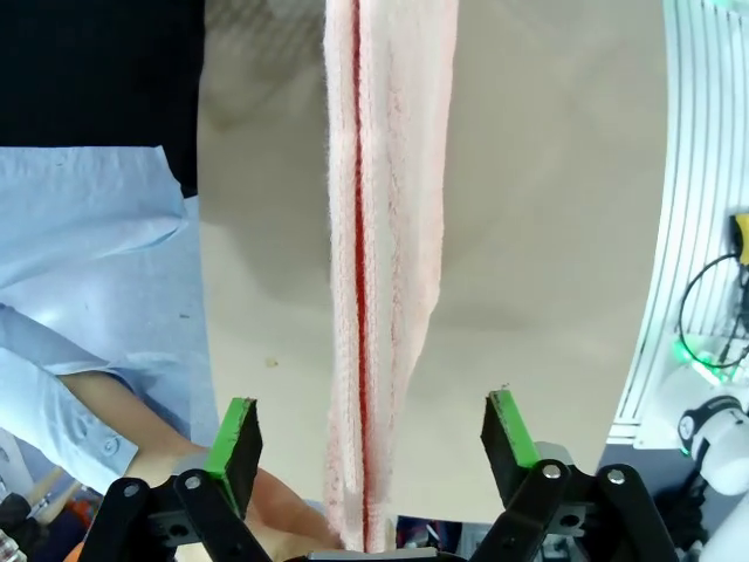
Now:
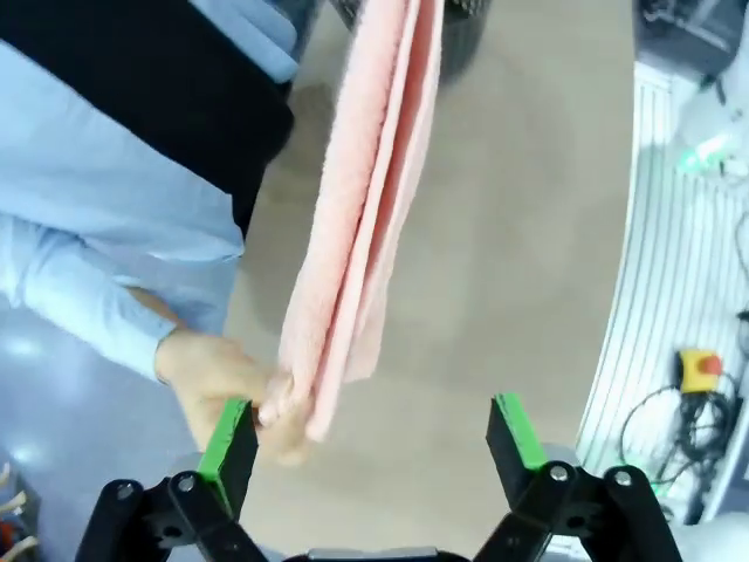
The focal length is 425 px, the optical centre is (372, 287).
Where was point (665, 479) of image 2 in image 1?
[728, 362]
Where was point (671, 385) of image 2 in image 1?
[728, 254]
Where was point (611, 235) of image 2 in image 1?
[654, 92]
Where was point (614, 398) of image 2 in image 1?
[669, 275]
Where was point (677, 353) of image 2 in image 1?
[732, 217]
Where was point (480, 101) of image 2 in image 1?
out of view
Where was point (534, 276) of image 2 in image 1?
[567, 156]
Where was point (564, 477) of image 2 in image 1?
on the gripper
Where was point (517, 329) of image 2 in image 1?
[556, 226]
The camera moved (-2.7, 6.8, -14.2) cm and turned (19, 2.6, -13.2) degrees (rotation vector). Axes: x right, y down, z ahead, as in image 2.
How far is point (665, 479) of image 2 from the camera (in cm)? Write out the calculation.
Match in image 1: (728, 362)
Lens distortion: too large to triangulate
Estimated depth ≈ 63.0 cm
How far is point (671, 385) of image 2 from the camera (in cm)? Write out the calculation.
Match in image 1: (728, 254)
Lens distortion: too large to triangulate
Estimated depth ≈ 68.3 cm
